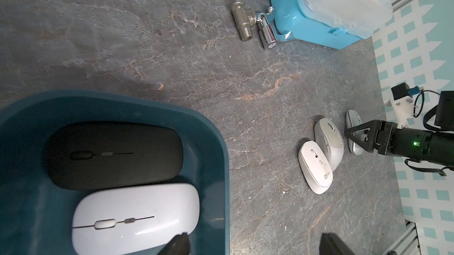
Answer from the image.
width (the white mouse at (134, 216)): 5.8 cm
